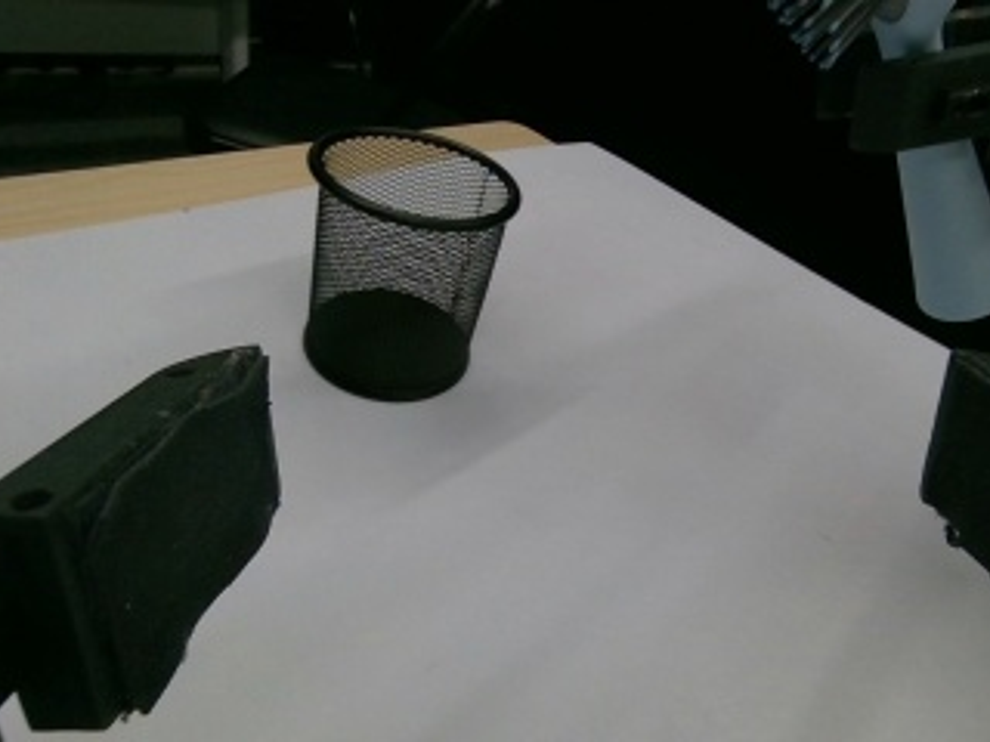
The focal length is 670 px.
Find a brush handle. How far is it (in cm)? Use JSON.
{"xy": [963, 276], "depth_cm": 21.6}
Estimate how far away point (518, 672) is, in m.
0.23
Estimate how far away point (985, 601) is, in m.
0.33
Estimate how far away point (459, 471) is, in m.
0.30
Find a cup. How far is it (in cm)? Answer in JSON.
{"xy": [375, 242], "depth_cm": 26.4}
